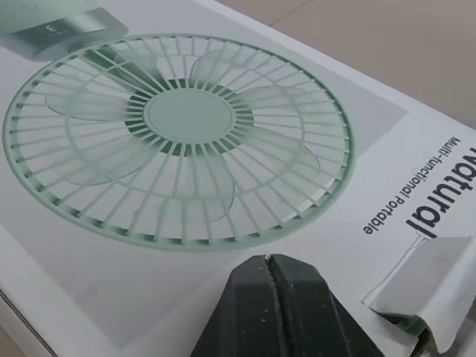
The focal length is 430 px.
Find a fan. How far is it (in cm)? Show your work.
Position in the image: (178, 142)
Opposite edges: (4, 142), (351, 142)
Apparent size = 351 - 4 = 347 px
Physical size: about 10.6 cm
Depth = focal length * physical size / apparent size = 430 * 10.6 / 347 = 13.1 cm
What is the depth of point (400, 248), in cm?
11.7
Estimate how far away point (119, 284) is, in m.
0.101
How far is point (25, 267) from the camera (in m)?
0.102
